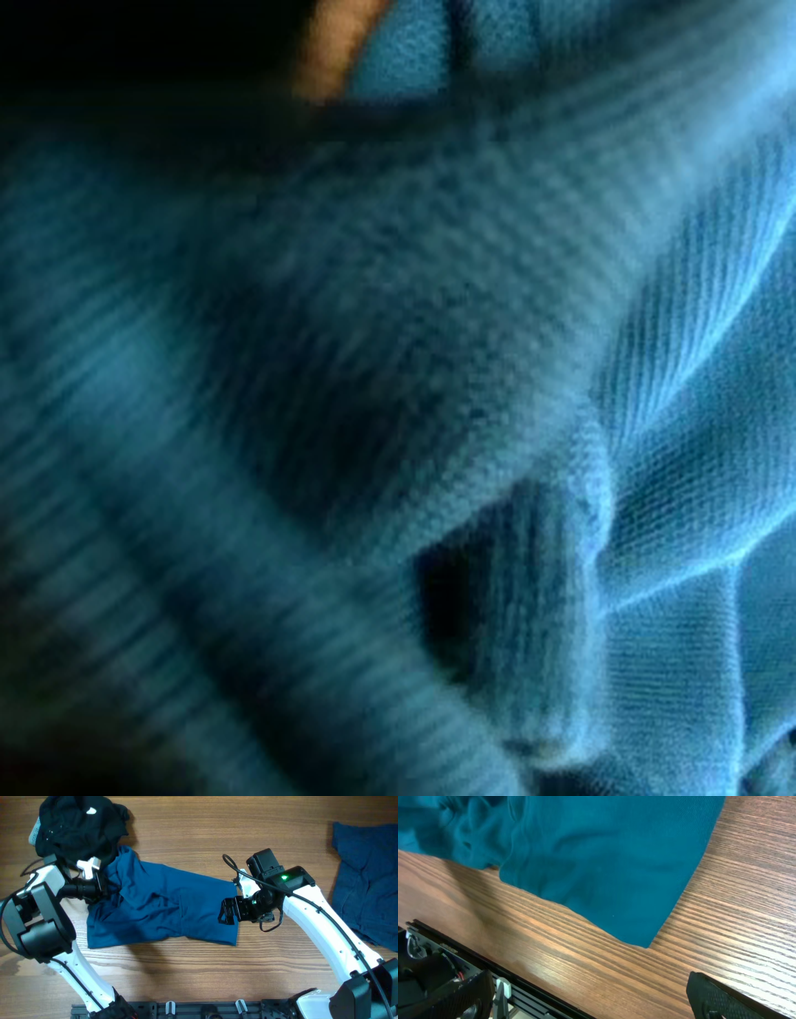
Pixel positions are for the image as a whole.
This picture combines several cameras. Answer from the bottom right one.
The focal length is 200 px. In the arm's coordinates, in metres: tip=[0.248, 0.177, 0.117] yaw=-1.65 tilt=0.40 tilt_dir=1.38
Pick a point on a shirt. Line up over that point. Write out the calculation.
Shirt: pixel (603, 864)
Going straight down, the gripper lands at: (644, 899)
Offset right in the picture ≈ -0.046 m
Offset up in the picture ≈ 0.030 m
Picture right, in the arm's axes = (cos(yaw), sin(yaw)) = (cos(-1.65), sin(-1.65)) = (-0.079, -0.997)
Picture up, in the arm's axes = (-sin(yaw), cos(yaw)) = (0.997, -0.079)
Move = offset right × picture right + offset up × picture up = -0.046 × (-0.079, -0.997) + 0.030 × (0.997, -0.079) = (0.034, 0.043) m
Goal = tip + move = (0.248, 0.177) + (0.034, 0.043) = (0.282, 0.220) m
Length of the move = √(0.034² + 0.043²) = 0.055 m
Lined up to begin with (within 0.02 m)? 0.055 ≥ 0.02, so no
